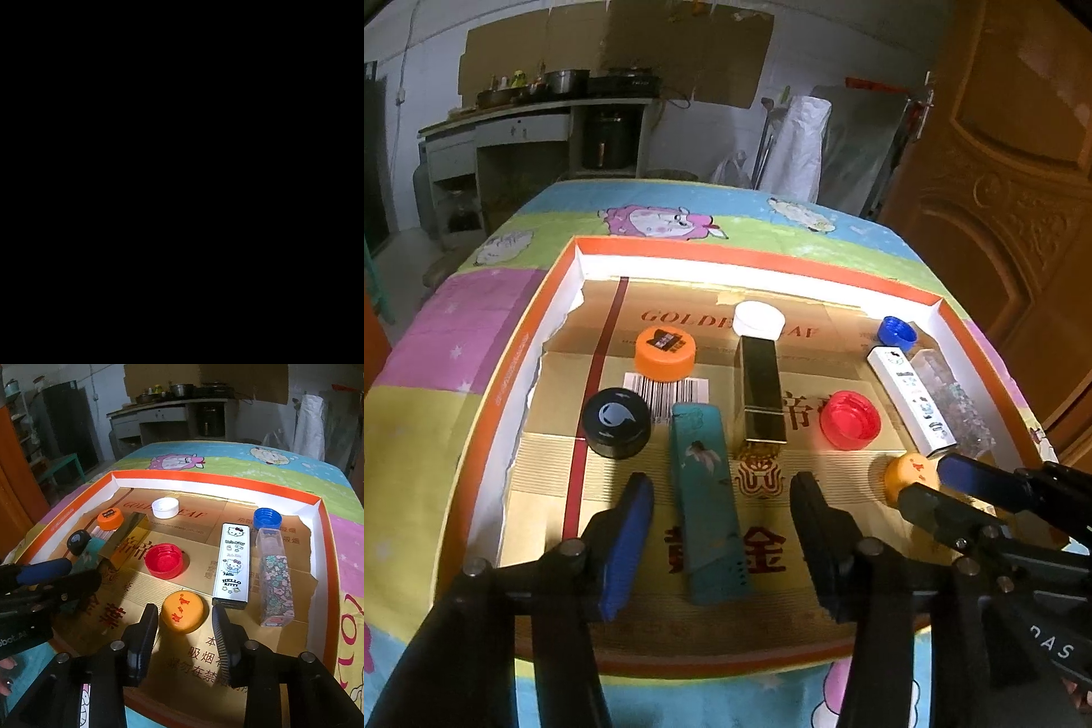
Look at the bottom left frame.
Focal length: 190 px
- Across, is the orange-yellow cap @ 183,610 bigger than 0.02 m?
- yes
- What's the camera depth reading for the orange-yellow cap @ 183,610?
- 0.123 m
